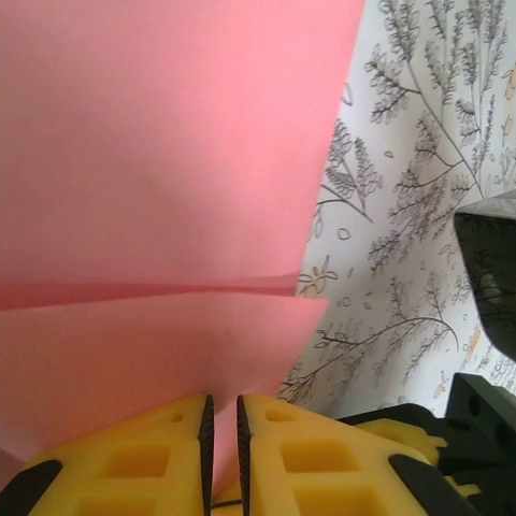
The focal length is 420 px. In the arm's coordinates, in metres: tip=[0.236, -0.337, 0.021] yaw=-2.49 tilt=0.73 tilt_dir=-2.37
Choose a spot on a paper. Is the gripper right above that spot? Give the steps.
Paper: pixel (108, 161)
Spot straight below the gripper: (217, 406)
Gap right in the picture ≈ -0.019 m
Gap up in the picture ≈ 0.057 m
Picture right, in the arm's axes = (cos(yaw), sin(yaw)) = (cos(-2.49), sin(-2.49)) = (-0.795, -0.606)
Picture up, in the arm's axes = (-sin(yaw), cos(yaw)) = (0.606, -0.795)
Move = gap right × picture right + gap up × picture up = -0.019 × (-0.795, -0.606) + 0.057 × (0.606, -0.795) = (0.050, -0.034) m
New position = tip + move = (0.236, -0.337) + (0.050, -0.034) = (0.286, -0.371) m
Distance to move = √(0.050² + (-0.034)²) = 0.060 m
Lined up (within 0.02 m)? 0.060 ≥ 0.02, so no
